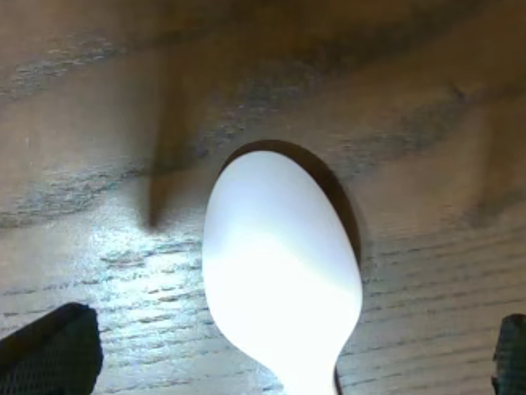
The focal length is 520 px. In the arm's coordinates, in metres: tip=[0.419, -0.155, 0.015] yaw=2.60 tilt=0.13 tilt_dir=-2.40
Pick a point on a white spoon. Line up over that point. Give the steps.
White spoon: pixel (278, 257)
Spot straight below the gripper: (289, 292)
Error right in the picture ~ -0.002 m
Error up in the picture ~ 0.008 m
Picture right, in the arm's axes = (cos(yaw), sin(yaw)) = (cos(2.60), sin(2.60)) = (-0.857, 0.516)
Picture up, in the arm's axes = (-sin(yaw), cos(yaw)) = (-0.516, -0.857)
Move = error right * picture right + error up * picture up = -0.002 * (-0.857, 0.516) + 0.008 * (-0.516, -0.857) = (-0.002, -0.008) m
New position = tip + move = (0.419, -0.155) + (-0.002, -0.008) = (0.417, -0.163) m
Length of the move = sqrt((-0.002)**2 + (-0.008)**2) = 0.008 m
Lined up already (within 0.02 m)? 0.008 < 0.02, so yes
